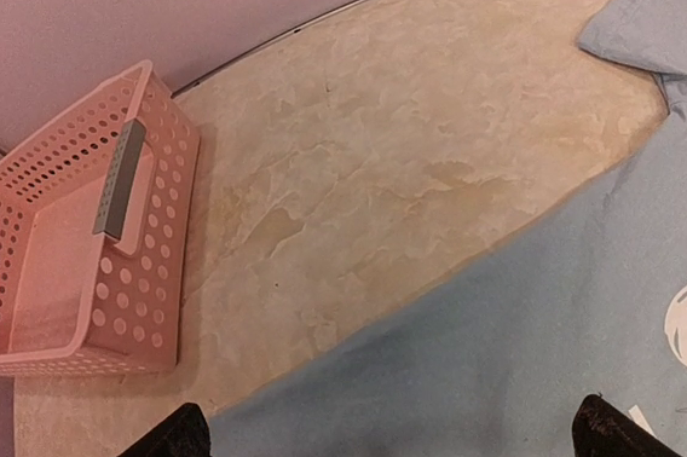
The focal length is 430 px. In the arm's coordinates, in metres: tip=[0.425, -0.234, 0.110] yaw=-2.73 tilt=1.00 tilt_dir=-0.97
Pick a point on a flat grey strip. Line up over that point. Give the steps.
Flat grey strip: pixel (120, 181)
Spot straight below the gripper: (450, 430)
Error right in the image ≈ -0.158 m
Error up in the image ≈ 0.119 m
Image right, in the arm's axes = (cos(yaw), sin(yaw)) = (cos(-2.73), sin(-2.73)) = (-0.916, -0.400)
Image up, in the arm's axes = (-sin(yaw), cos(yaw)) = (0.400, -0.916)
Move = error right × image right + error up × image up = -0.158 × (-0.916, -0.400) + 0.119 × (0.400, -0.916) = (0.192, -0.046) m
New position = tip + move = (0.425, -0.234) + (0.192, -0.046) = (0.617, -0.280) m
Distance to move = √(0.192² + (-0.046)²) = 0.197 m
Lined up to begin with (within 0.02 m)? 0.197 ≥ 0.02, so no
